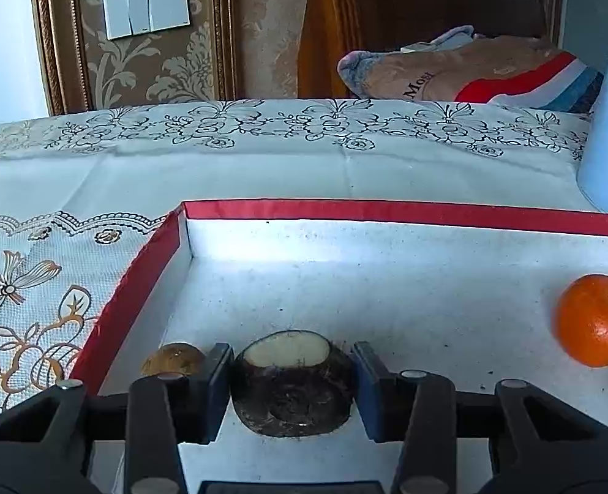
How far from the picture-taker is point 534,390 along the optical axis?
8.9 centimetres

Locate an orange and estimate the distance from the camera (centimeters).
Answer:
(599, 319), 16.5 centimeters

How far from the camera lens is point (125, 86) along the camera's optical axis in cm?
78.1

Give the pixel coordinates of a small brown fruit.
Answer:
(173,359)

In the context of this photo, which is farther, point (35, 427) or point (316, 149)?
point (316, 149)

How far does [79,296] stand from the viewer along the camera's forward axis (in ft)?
0.72

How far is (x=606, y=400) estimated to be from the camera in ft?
0.53

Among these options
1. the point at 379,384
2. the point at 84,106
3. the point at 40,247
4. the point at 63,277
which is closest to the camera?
the point at 379,384

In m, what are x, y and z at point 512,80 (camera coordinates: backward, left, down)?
(-1.073, -0.556, -0.439)

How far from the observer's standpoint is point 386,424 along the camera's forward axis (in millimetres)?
100

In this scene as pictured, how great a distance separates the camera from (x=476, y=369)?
182 millimetres

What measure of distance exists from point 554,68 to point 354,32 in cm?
81.7

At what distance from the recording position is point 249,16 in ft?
3.16

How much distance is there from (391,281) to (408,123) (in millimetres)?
261

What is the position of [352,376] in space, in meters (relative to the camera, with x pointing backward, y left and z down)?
(-0.133, -0.015, 0.039)

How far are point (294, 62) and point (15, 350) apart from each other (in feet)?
3.51

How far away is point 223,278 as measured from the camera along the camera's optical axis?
231 millimetres

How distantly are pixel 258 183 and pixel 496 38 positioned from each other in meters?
1.45
